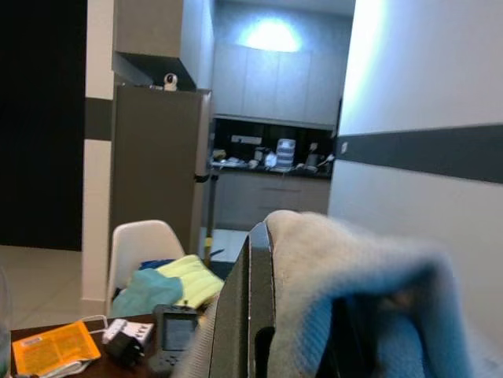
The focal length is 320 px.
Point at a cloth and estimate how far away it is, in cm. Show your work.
Position in the image: (149, 289)
Edges: (118, 295), (181, 286)
Apparent size = √((181 − 118)² + (295 − 286)²) = 64 px
Actual size ≈ 20.8 cm
Depth = focal length × actual size / apparent size = 320 × 20.8 / 64 = 104.0 cm
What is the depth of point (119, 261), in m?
1.138
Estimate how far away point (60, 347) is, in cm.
58.2
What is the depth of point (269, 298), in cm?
7.2
